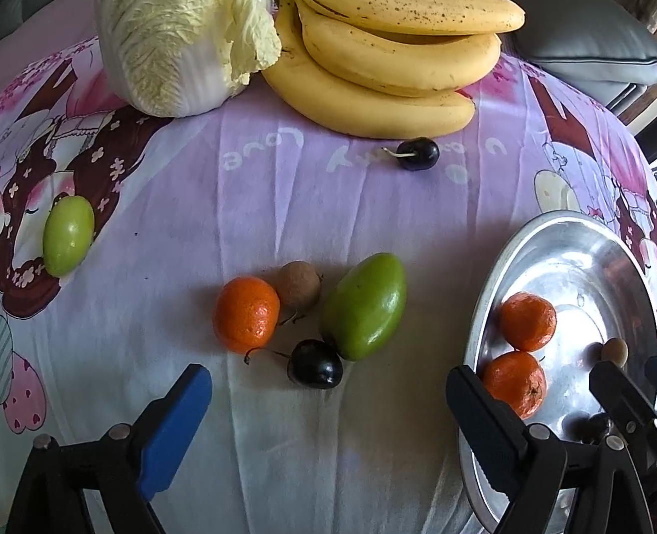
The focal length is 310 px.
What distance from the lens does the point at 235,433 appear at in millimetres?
136

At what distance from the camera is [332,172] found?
18.4cm

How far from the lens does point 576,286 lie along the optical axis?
0.584ft

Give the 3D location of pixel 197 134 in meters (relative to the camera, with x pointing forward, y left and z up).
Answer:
(0.185, 0.090, 0.092)

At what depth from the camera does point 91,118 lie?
0.609 feet

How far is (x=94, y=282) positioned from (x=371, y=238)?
0.573 feet

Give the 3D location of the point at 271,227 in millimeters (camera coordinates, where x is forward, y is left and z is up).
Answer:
(169, 32, 22)

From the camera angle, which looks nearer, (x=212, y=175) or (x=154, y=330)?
(x=154, y=330)

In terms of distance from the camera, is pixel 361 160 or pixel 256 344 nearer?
pixel 256 344

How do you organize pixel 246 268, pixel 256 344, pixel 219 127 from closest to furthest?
pixel 256 344
pixel 246 268
pixel 219 127

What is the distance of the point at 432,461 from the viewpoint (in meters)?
0.137

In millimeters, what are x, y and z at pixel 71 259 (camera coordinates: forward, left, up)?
(142, 160, 7)

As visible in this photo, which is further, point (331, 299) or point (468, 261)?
point (468, 261)

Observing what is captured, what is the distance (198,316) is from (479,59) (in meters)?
0.247

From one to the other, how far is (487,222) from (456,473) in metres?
0.156

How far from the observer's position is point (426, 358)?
0.509ft

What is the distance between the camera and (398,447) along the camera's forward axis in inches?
5.47

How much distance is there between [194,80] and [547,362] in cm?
28.4

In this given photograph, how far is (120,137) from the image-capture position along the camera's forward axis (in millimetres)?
183

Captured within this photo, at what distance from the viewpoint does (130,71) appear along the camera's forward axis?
0.124 m

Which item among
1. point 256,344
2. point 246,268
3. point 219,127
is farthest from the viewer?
point 219,127

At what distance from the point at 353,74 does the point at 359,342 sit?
152mm

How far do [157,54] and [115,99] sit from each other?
138 millimetres
